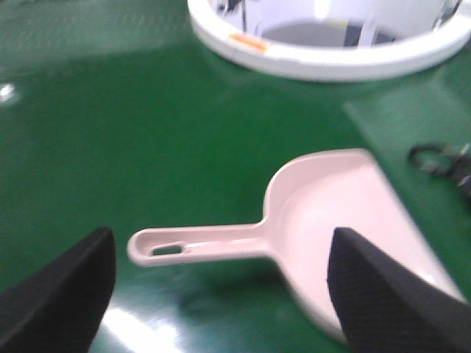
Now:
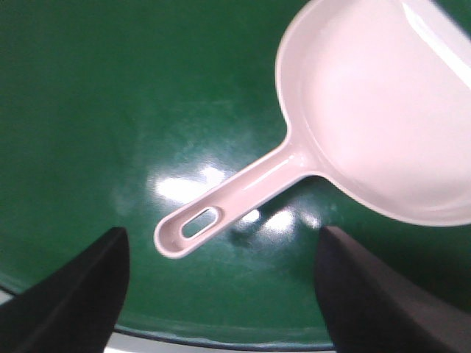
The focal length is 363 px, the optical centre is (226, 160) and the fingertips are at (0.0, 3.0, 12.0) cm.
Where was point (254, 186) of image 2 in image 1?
[220, 244]
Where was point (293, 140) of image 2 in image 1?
[264, 227]
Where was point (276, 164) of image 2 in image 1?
[244, 237]
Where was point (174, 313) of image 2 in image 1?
out of view
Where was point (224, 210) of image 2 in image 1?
[190, 249]
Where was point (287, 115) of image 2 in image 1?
[267, 209]
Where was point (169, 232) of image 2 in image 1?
[143, 244]
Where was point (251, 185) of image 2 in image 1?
[217, 242]
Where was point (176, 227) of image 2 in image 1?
[149, 245]
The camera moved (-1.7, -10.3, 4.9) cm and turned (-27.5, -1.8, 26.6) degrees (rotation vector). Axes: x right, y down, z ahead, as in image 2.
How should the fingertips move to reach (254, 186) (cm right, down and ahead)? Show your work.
Match in image 1: (220, 244)
Lens distortion: small
Without the rotation = (220, 244) rotated by (27.5, 1.8, -26.6) degrees = (229, 64)
Parallax in y = 64 − 186 = -122 px
Pixels from centre = 64 − 160 = -96 px
Depth = (focal length × move down − pixels from centre × move ahead) ÷ parallax = (363 × (-10.3) − (-96) × 4.9) ÷ (-122) = (-3738.9 − (-470.4)) ÷ (-122) = -3268.5 ÷ (-122) = 26.8 cm
Right of the camera = (x − centre x) × depth ÷ focal length = (254 − 226) × 26.8 ÷ 363 = 2.1 cm
Down from the camera = (y − centre y) × depth ÷ focal length = (186 − 160) × 26.8 ÷ 363 = 1.9 cm
Offset = (right, down, depth) − fingertips = (2.1, 1.9, 26.8) − (0.0, 3.0, 12.0) = (2.1, -1.1, 14.8) cm
Between the fingers? no
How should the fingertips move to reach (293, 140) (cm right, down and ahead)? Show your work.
Match in image 1: (264, 227)
Lens distortion: small
Without the rotation = (264, 227) rotated by (27.5, 1.8, -26.6) degrees = (263, 26)
Parallax in y = 26 − 140 = -114 px
Pixels from centre = 26 − 160 = -134 px
Depth = (focal length × move down − pixels from centre × move ahead) ÷ parallax = (363 × (-10.3) − (-134) × 4.9) ÷ (-114) = (-3738.9 − (-656.6)) ÷ (-114) = -3082.3 ÷ (-114) = 27.0 cm
Right of the camera = (x − centre x) × depth ÷ focal length = (293 − 226) × 27.0 ÷ 363 = 5.0 cm
Down from the camera = (y − centre y) × depth ÷ focal length = (140 − 160) × 27.0 ÷ 363 = -1.5 cm
Offset = (right, down, depth) − fingertips = (5.0, -1.5, 27.0) − (0.0, 3.0, 12.0) = (5.0, -4.5, 15.0) cm
Between the fingers? no
